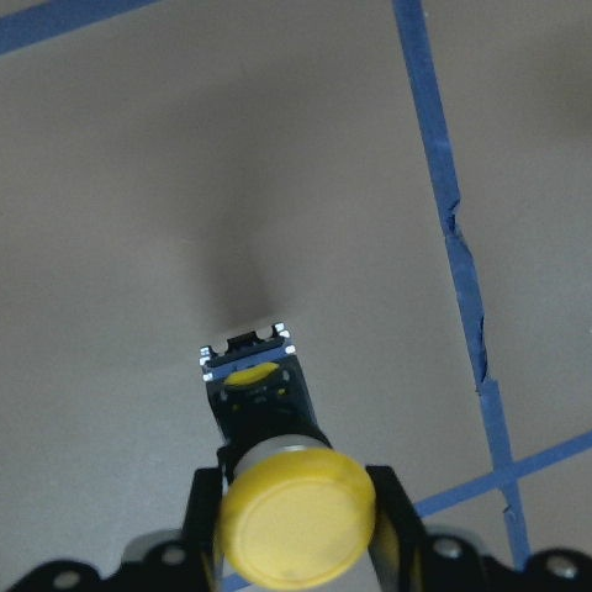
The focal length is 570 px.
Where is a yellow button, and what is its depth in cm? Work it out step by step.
Location: (295, 524)
Opposite edges: (220, 519), (374, 519)
Apparent span = 374 - 220 = 154 px
True span ≈ 3.7 cm
Depth = focal length × true span / apparent span = 570 × 3.7 / 154 = 13.7 cm
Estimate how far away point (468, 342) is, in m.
0.243
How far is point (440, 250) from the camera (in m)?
0.228
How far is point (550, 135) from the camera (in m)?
0.220
